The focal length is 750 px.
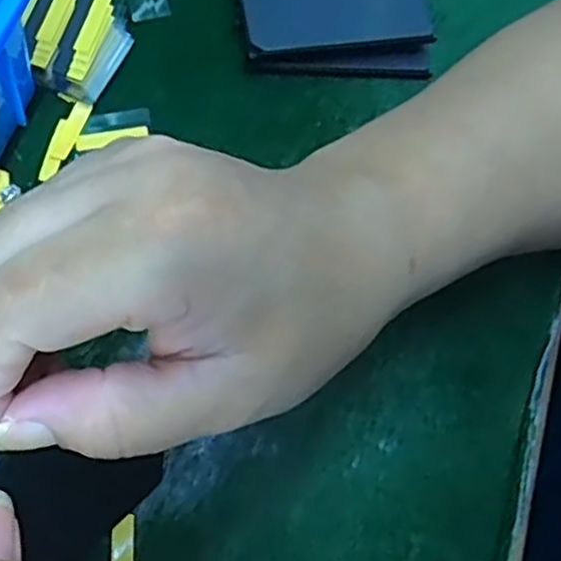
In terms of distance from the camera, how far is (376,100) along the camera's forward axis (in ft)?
1.074

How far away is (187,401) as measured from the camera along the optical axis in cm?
16.1

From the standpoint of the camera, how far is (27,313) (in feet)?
0.448

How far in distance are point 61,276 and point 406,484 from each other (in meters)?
0.167

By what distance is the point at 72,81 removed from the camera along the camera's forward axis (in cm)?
30.3

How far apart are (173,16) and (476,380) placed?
199mm

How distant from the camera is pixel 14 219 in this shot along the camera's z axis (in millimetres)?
149

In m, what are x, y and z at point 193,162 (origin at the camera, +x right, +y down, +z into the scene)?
(-0.018, -0.024, 0.156)

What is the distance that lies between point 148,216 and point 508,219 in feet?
0.372

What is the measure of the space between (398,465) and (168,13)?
21.3 cm

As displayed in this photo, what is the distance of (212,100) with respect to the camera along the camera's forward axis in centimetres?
31.7

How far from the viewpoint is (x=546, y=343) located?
0.955 ft

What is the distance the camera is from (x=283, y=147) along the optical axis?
31.4cm

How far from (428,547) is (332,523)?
3.2cm

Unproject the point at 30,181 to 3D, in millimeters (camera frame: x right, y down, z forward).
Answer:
(-101, -40, 293)

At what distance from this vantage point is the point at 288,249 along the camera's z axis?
0.517 ft

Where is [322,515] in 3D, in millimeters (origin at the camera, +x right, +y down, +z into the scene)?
(13, 79, 256)
